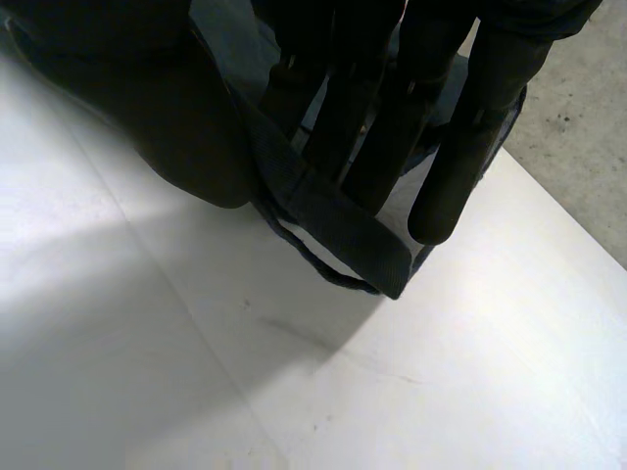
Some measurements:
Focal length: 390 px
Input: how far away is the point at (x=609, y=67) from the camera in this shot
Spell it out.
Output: forty-eight centimetres
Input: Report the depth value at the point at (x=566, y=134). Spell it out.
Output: fifty-two centimetres
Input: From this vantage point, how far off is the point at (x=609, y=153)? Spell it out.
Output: fifty centimetres
